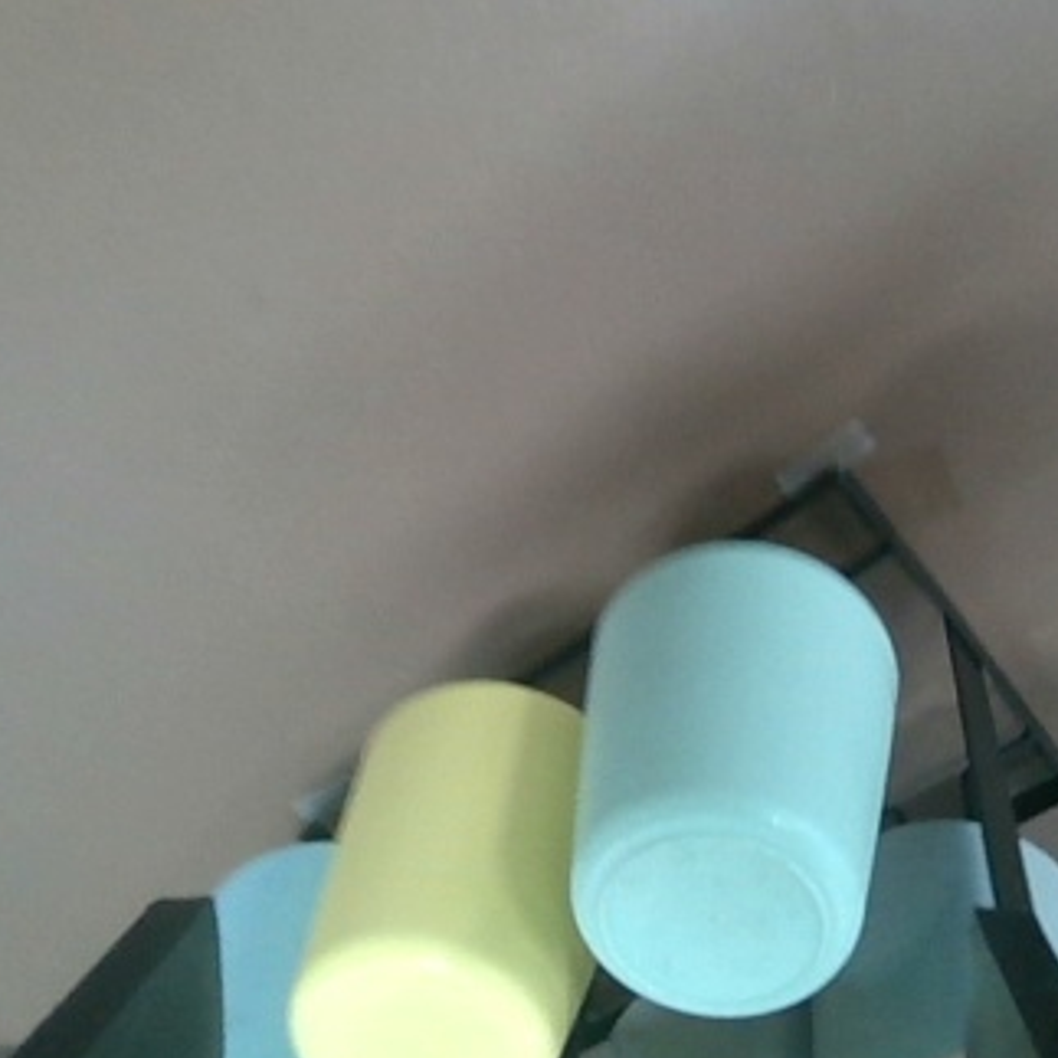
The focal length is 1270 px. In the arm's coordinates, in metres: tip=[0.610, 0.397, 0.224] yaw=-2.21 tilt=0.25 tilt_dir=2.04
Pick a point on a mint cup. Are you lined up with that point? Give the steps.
Mint cup: pixel (732, 781)
Going straight down, the gripper lands at: (697, 554)
Gap right in the image: about 0.011 m
Gap up in the image: about -0.023 m
Image right, in the arm's axes = (cos(yaw), sin(yaw)) = (cos(-2.21), sin(-2.21)) = (-0.597, -0.803)
Image up, in the arm's axes = (-sin(yaw), cos(yaw)) = (0.803, -0.597)
Move = gap right * image right + gap up * image up = 0.011 * (-0.597, -0.803) + (-0.023) * (0.803, -0.597) = (-0.025, 0.005) m
Target = tip + move = (0.610, 0.397) + (-0.025, 0.005) = (0.585, 0.402) m
Distance to move = sqrt((-0.025)^2 + 0.005^2) = 0.025 m
Lined up (within 0.02 m)? 0.025 >= 0.02, so no
